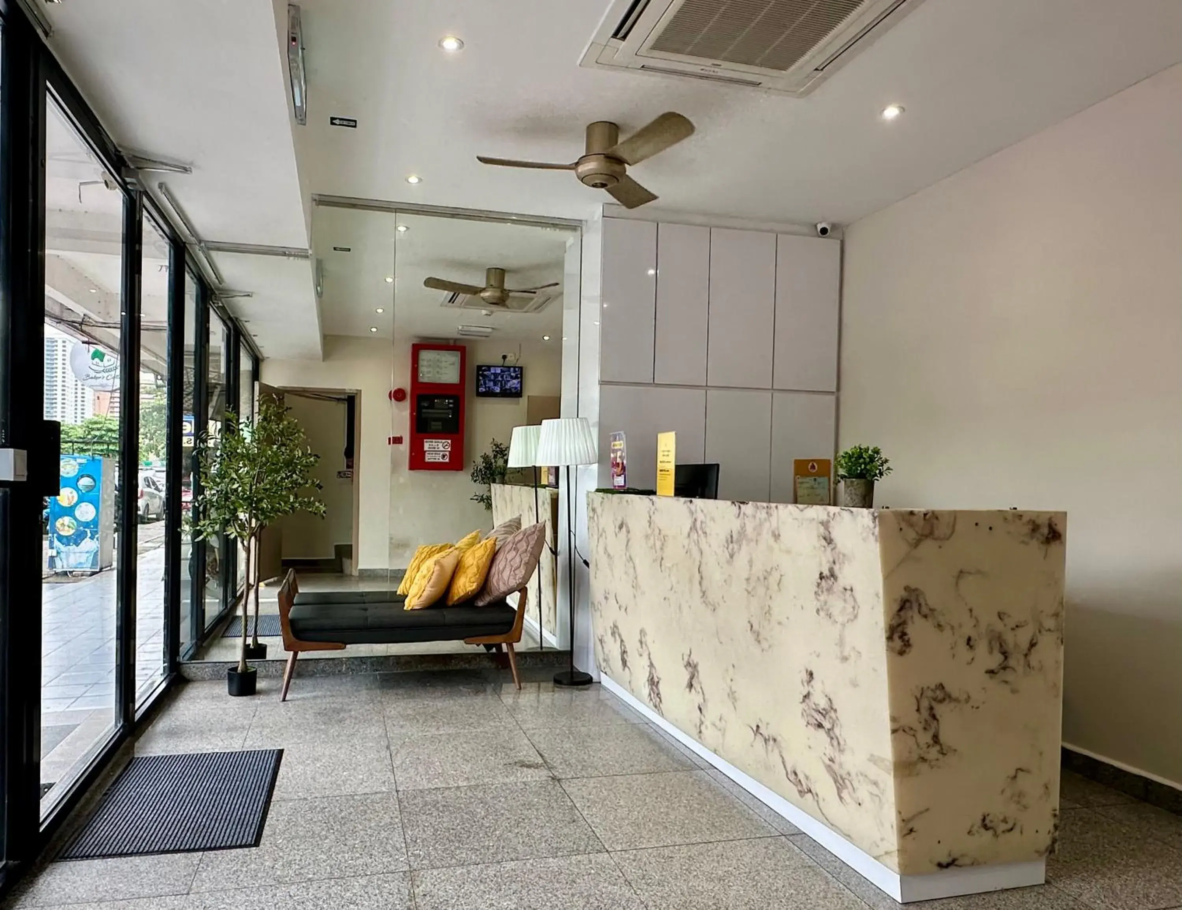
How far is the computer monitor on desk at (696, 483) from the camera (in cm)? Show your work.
Endpoints: (674, 481), (718, 481)
True span ≈ 23.9 cm
Span in pixels = 718 − 674 = 44 px
Focal length ≈ 860 px
Distance from the camera = focal length × true span ÷ span in pixels = 860 × 23.9 ÷ 44 = 467.1 cm
